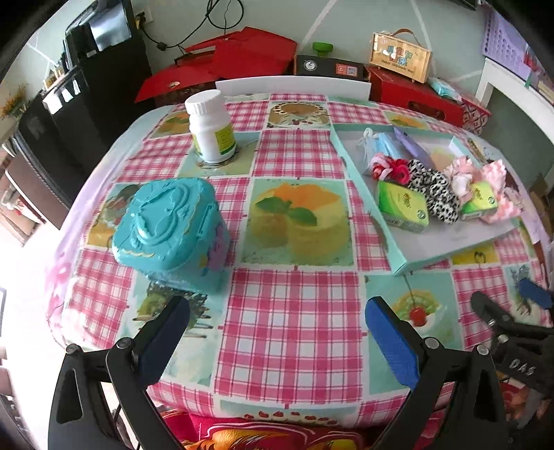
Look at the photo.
From where the camera sits, does the spot at (327,168) lie nearer than the spot at (250,225)?
=> No.
From where the camera sits, does the spot at (189,278) lie nearer than the spot at (102,286)?
=> Yes.
Please report the distance between the lens and the spot at (390,178). Measure in inches.
=> Approximately 8.8 in.
Is the spot at (134,280) less than 3 in from the camera?
=> No.
Can you tell how far the spot at (275,266) is from the camera, in inches?
=> Approximately 8.1 in.
How long would a straight line from the spot at (189,278) to the spot at (327,168) be, in inches?
=> Approximately 8.7 in.
The spot at (102,286) and the spot at (275,266): distance, in inches?
=> Approximately 8.7 in.
